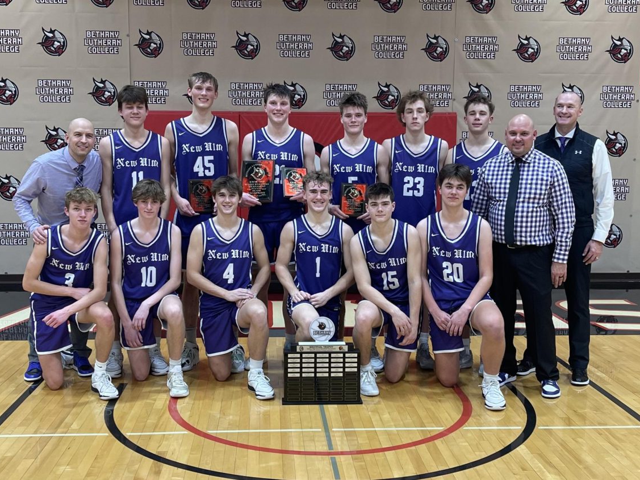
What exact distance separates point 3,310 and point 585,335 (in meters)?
5.77

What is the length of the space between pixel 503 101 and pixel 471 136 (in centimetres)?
355

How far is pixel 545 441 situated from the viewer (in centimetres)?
362

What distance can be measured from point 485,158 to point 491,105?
0.40 m

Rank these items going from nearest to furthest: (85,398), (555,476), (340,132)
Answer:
(555,476) < (85,398) < (340,132)

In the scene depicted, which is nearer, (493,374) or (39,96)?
(493,374)

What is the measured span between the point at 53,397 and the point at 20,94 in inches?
198

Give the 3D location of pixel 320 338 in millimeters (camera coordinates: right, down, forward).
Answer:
(0, 656, 4207)

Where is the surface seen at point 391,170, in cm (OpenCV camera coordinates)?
(57, -56, 506)

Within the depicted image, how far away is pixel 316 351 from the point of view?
13.5 feet

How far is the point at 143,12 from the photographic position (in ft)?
25.7

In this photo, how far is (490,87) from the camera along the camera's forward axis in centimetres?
817

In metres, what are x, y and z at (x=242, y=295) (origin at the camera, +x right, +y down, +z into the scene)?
(-0.54, 0.39, 4.46)

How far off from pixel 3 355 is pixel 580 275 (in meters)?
4.51

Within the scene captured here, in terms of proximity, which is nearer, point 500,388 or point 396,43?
point 500,388

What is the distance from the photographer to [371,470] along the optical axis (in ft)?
10.7

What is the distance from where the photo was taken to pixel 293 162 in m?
4.98

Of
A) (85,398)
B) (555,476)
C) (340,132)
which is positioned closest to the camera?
(555,476)

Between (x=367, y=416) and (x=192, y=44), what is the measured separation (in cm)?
560

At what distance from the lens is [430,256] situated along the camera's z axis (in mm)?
4446

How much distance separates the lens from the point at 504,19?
810 cm

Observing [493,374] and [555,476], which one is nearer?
[555,476]

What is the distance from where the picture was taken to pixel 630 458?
3.42 m
